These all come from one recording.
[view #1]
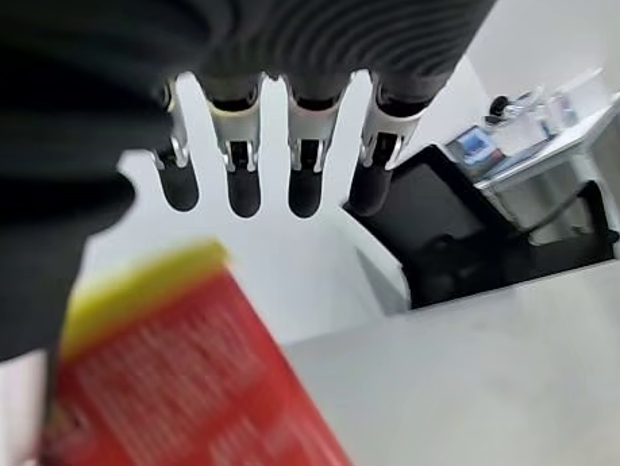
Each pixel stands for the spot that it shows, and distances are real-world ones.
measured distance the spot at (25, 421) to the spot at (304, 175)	4.9 inches
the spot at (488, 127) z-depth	66.7 inches
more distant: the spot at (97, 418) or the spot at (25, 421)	the spot at (97, 418)
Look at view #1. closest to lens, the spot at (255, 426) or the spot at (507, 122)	the spot at (255, 426)
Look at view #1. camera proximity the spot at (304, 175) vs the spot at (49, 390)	the spot at (49, 390)
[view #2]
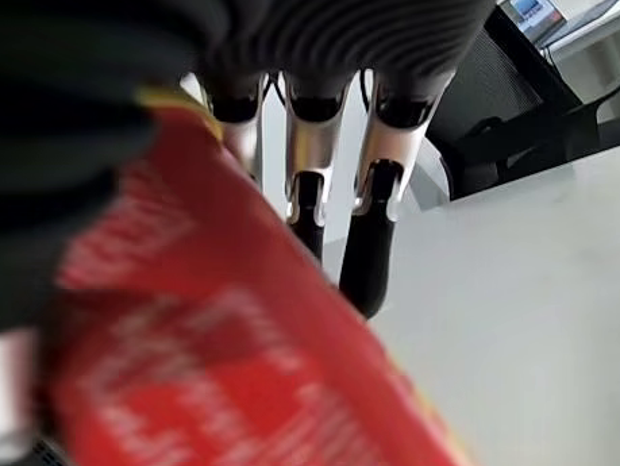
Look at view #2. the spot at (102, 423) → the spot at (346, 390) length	1.6 inches
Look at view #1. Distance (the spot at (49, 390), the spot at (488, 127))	71.2 inches
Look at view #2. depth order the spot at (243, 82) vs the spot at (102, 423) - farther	the spot at (243, 82)
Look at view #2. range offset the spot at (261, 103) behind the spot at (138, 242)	2.7 inches
